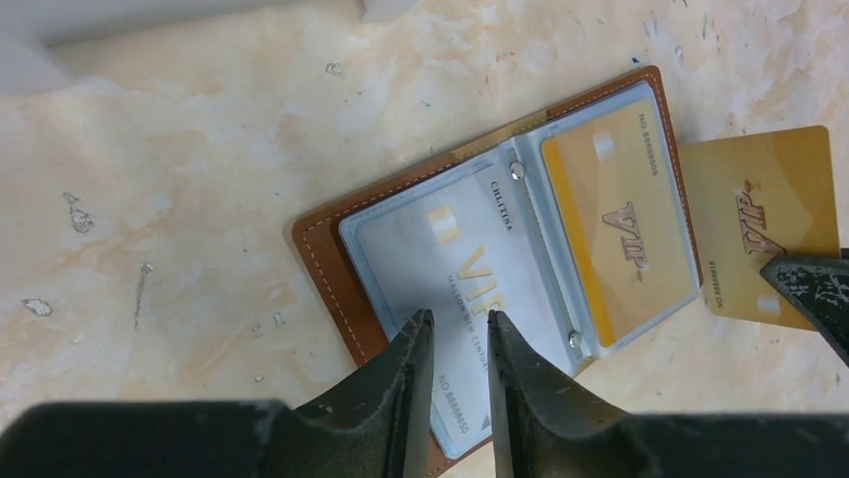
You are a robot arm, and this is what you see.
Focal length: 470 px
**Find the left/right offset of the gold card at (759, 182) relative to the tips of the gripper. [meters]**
Right by 0.117 m.

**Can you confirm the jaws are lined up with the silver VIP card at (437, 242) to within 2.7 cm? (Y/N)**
Y.

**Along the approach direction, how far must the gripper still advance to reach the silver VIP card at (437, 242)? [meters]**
0.022 m.

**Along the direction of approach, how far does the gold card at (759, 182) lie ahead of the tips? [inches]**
2.4 in.

